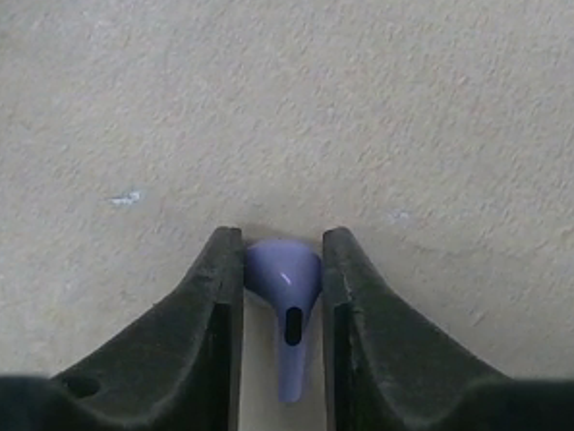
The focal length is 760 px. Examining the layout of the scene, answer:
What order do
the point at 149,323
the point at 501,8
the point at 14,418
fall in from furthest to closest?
the point at 501,8
the point at 149,323
the point at 14,418

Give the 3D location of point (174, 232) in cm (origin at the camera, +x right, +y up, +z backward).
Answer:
(-2.3, -0.3, -15.6)

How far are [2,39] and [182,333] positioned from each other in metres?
0.09

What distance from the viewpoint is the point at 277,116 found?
0.15m

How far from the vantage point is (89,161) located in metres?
0.15

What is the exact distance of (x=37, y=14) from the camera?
5.86 inches

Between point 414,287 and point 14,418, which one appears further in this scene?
point 414,287

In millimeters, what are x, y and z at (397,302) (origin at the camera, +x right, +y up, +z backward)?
(15, -12, -105)

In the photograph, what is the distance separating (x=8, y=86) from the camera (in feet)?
0.50

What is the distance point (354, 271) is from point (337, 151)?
39mm

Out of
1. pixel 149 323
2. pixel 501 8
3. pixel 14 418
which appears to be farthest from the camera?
pixel 501 8

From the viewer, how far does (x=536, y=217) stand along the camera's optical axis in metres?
0.15

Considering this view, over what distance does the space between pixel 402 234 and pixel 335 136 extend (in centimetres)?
2.4

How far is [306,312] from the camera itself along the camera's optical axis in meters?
0.14

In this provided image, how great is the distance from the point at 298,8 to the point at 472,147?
0.144ft

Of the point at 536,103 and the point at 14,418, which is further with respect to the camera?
the point at 536,103

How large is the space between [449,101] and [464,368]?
78 mm

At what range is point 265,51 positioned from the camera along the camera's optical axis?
0.487ft

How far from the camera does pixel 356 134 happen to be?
5.93 inches

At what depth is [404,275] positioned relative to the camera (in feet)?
0.51

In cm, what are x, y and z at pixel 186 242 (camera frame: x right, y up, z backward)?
(-2.1, -0.5, -15.6)

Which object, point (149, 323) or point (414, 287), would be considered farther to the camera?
point (414, 287)

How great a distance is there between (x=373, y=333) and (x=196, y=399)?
0.03 metres
